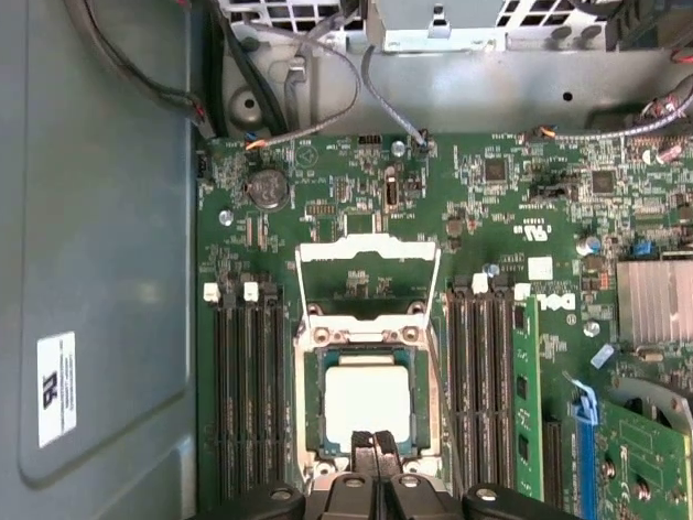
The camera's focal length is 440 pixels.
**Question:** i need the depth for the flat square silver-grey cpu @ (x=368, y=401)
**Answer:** 22.2 centimeters

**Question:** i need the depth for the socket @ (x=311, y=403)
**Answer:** 23.1 centimeters

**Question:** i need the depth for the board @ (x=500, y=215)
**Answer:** 23.5 centimeters

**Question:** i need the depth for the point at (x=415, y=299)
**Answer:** 23.3 centimeters

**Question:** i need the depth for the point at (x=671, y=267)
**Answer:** 22.2 centimeters

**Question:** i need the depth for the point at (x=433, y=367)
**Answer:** 23.0 centimeters

